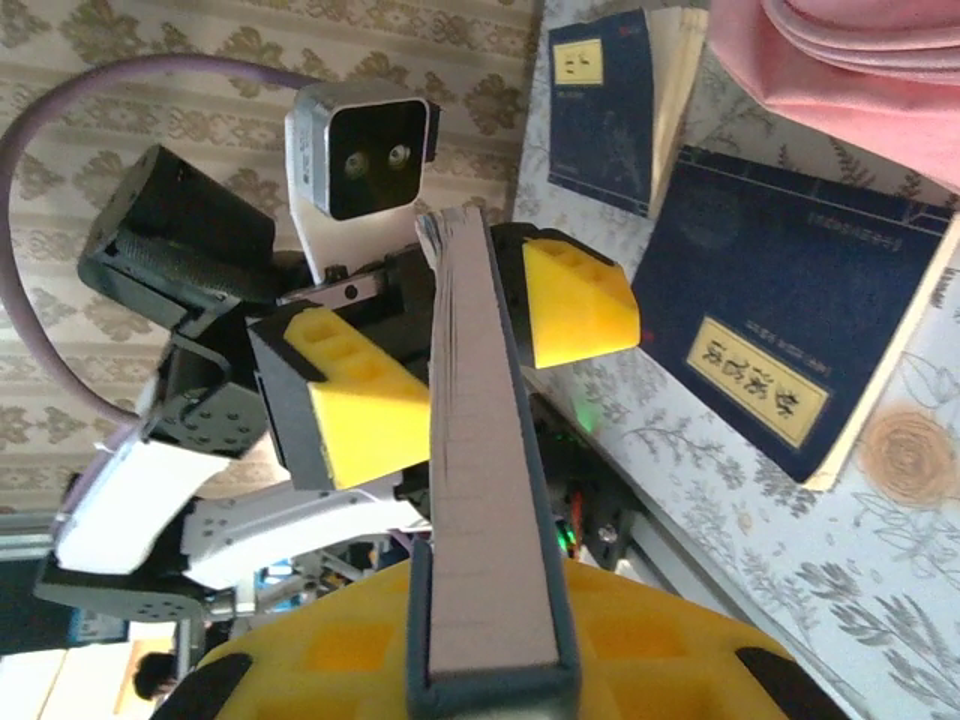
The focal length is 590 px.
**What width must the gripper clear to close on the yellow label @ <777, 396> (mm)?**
28 mm.

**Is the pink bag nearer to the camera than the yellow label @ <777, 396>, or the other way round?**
The pink bag.

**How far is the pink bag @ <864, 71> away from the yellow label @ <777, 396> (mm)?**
165 mm.

